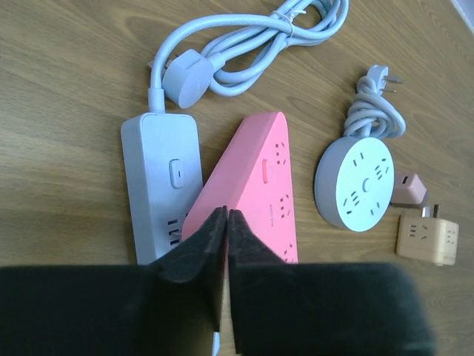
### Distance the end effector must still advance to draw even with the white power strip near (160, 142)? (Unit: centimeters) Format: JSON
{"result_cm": 4.5}

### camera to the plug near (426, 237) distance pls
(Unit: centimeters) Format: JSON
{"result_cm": 37.1}

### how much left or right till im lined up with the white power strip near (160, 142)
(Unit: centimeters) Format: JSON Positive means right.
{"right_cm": -4.1}

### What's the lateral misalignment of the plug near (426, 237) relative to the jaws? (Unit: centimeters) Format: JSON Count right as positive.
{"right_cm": 24.9}

